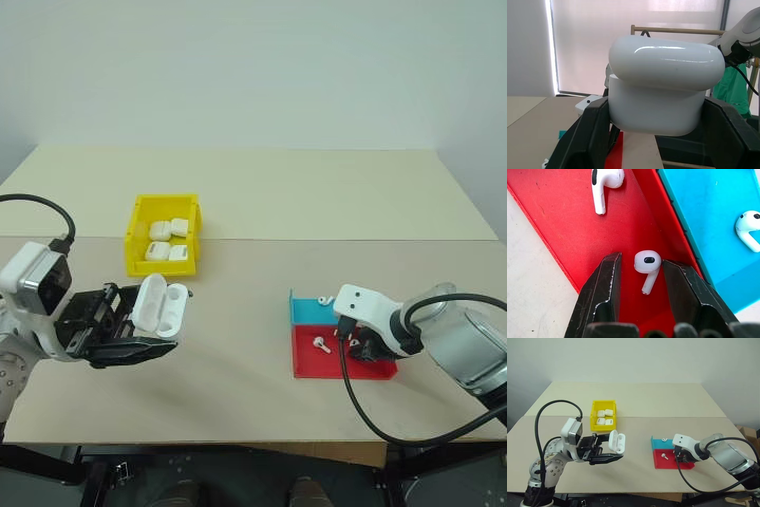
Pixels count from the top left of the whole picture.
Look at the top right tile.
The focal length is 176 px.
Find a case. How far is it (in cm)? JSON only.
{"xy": [663, 92], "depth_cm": 8.5}
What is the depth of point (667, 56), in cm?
7.3
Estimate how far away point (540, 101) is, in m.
0.637
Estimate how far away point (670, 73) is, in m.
0.074
